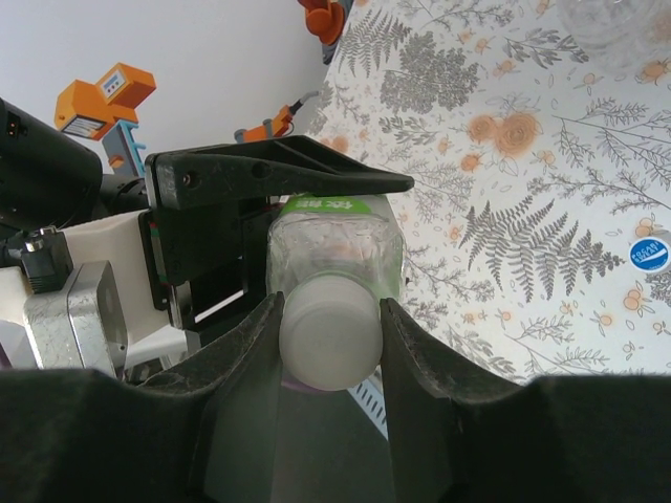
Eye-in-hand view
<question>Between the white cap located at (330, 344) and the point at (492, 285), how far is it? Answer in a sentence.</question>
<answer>In the real scene, the point at (492, 285) and the white cap located at (330, 344) are separated by 34.9 cm, point to point.</answer>
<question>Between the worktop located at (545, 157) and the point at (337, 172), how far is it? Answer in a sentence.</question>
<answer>In the real scene, the point at (337, 172) and the worktop located at (545, 157) are separated by 28.4 cm, point to point.</answer>
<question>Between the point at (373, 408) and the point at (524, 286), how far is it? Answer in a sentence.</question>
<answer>In the real scene, the point at (524, 286) and the point at (373, 408) are separated by 25.8 cm, point to point.</answer>
